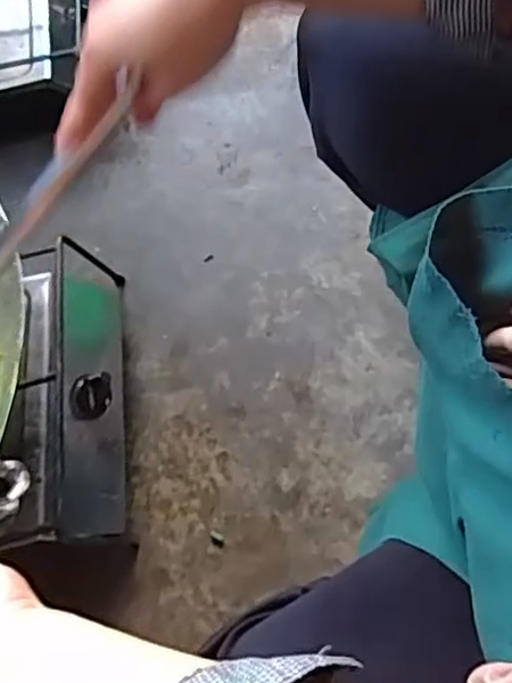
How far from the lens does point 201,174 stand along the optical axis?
923 millimetres

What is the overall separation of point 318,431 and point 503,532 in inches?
21.25

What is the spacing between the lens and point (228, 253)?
0.89m

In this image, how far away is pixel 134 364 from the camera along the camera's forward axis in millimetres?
860

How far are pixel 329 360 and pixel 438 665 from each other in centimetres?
45.0

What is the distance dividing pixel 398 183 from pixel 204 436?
1.249ft

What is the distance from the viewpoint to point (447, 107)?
54.0 cm

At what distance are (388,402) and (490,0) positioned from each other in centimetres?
51.5

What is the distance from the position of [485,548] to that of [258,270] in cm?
63.2

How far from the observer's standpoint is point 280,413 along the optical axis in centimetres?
80.9

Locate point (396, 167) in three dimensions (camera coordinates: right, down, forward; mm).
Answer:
(130, -162, 590)

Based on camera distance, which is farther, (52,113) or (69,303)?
(69,303)

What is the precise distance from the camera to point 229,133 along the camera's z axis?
934 mm

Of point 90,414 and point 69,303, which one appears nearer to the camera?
point 90,414

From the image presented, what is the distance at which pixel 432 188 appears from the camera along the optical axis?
0.60 m

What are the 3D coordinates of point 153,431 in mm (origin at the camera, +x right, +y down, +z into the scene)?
(-112, 93, 837)

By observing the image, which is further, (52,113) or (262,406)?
(52,113)

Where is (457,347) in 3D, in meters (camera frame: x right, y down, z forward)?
(0.080, 0.002, 0.259)

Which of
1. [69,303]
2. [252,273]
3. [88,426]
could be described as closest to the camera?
[88,426]

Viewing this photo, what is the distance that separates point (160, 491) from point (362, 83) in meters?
0.50

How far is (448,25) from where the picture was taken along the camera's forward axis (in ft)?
1.17

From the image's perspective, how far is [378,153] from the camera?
580 mm

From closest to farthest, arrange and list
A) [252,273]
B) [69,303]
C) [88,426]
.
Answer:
[88,426] < [252,273] < [69,303]
